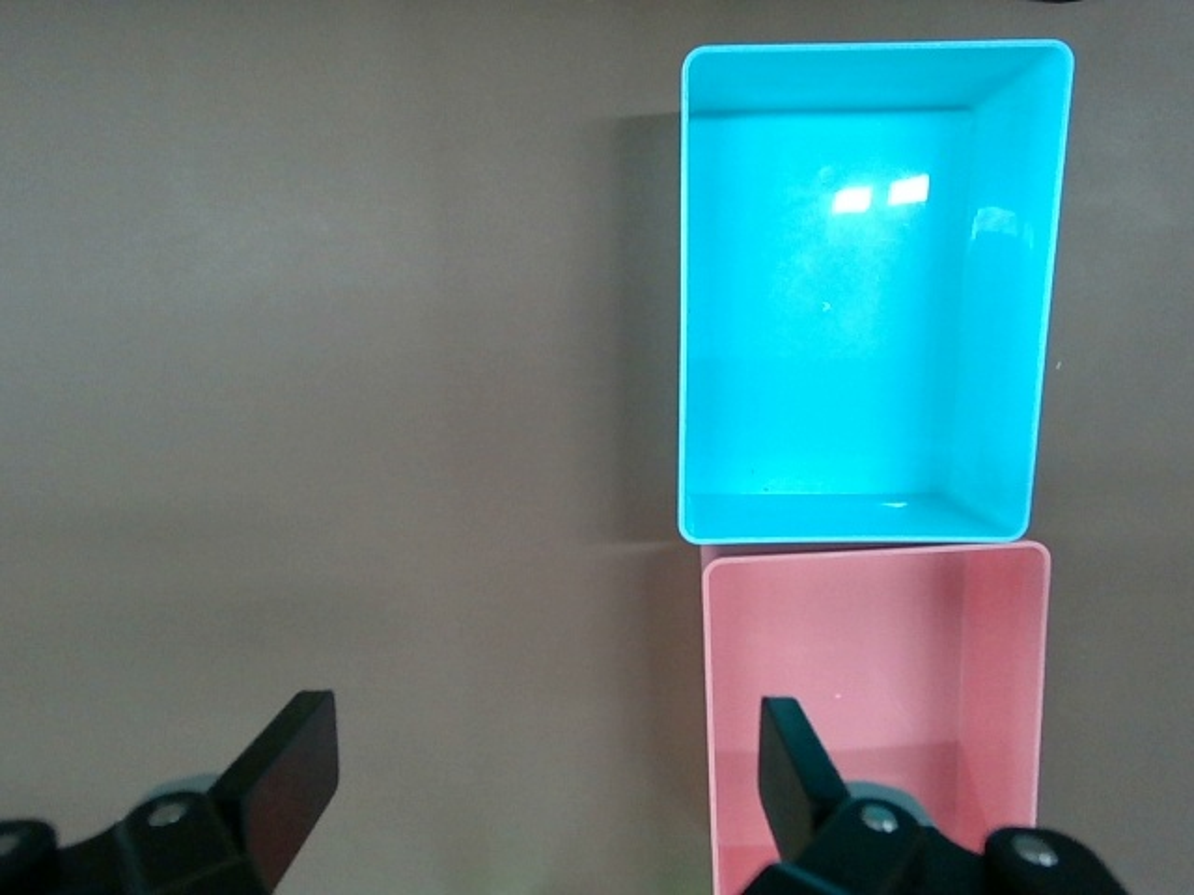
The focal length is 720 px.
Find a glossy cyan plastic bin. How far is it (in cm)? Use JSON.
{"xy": [872, 185], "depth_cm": 54.8}
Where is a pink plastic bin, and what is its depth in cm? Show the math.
Location: (909, 647)
Opposite edges: (707, 724), (1039, 712)
Span in the image = sqrt((1039 - 707)^2 + (724 - 712)^2) = 332 px
Actual span ≈ 25.6 cm
Distance = focal length * actual span / span in the image = 720 * 25.6 / 332 = 55.5 cm
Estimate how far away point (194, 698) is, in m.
0.638
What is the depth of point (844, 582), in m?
0.603
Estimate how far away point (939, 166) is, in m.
0.544
